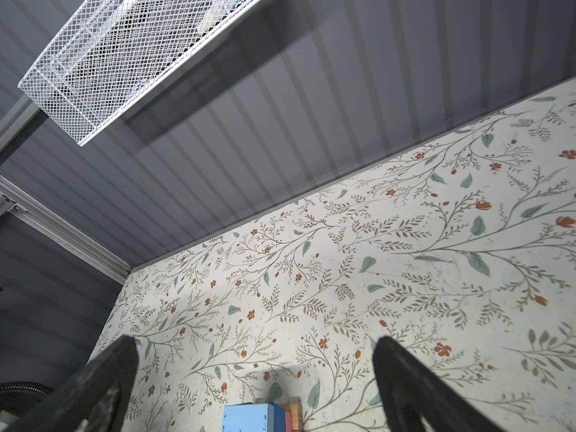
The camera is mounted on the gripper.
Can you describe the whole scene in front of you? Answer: A pale surface printed with leafy vines and small orange-red flowers stretches up to a grey ribbed wall, with a white wire mesh basket at the top left. Two blurry dark gripper fingers reach in from the bottom. Between them, a blue box-shaped object sits at the lower edge beside something with reddish and tan parts.
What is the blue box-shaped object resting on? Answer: The floral-patterned surface.
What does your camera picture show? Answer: It shows a pale surface with a floral pattern, a grey ribbed wall behind it, a white mesh basket above and a blue block-like object near the bottom edge.
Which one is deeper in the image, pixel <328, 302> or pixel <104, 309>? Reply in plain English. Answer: I'd go with pixel <104, 309>.
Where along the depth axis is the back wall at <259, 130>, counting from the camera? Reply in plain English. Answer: 19.9 inches from the camera.
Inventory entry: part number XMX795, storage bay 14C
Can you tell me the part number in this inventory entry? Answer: The part number is XMX795.
